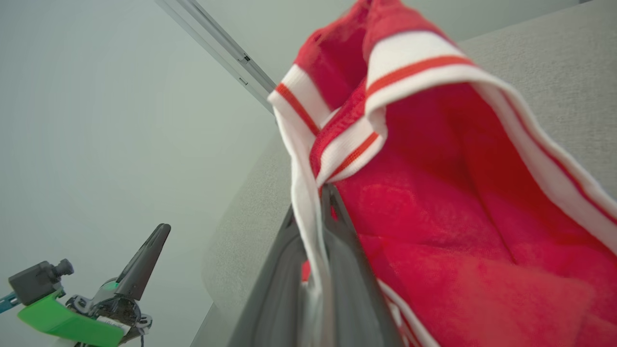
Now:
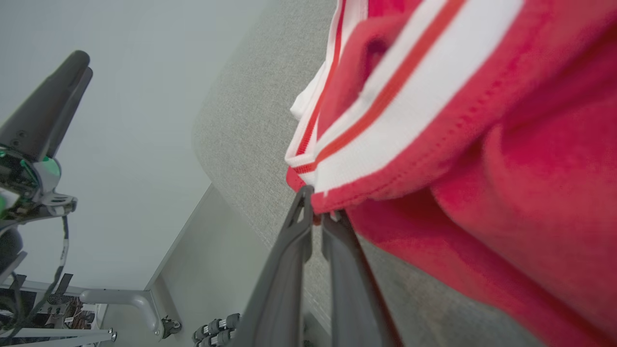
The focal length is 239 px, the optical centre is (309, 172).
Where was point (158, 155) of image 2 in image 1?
[163, 281]
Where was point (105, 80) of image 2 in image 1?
[124, 224]
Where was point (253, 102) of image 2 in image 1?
[242, 247]
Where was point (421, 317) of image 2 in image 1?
out of view
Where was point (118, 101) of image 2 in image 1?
[133, 239]
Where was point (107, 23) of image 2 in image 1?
[129, 181]
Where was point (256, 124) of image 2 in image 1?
[245, 265]
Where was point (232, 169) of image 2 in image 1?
[230, 300]
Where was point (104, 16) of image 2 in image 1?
[127, 176]
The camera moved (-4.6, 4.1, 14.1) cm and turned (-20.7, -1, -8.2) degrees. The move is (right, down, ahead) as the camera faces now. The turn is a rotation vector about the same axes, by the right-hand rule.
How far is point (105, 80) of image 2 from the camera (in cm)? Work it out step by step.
Same point in image 1: (124, 224)
Lens distortion: too large to triangulate
Estimated depth ≈ 53.0 cm
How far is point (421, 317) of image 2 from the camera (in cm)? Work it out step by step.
Same point in image 1: out of view, so can't triangulate
Estimated depth ≈ 10.4 cm
